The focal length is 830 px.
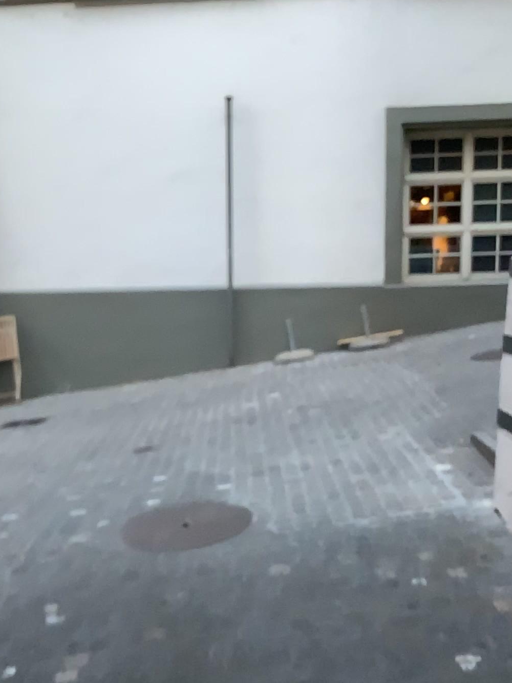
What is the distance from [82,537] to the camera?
14.2ft

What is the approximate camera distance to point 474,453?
5.00m

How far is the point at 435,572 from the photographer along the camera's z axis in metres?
3.40

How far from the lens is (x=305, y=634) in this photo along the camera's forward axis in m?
2.99

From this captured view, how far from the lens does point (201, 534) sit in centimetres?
417

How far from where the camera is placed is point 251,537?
13.2 ft

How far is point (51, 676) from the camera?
284 cm

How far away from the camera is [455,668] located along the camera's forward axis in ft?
8.77
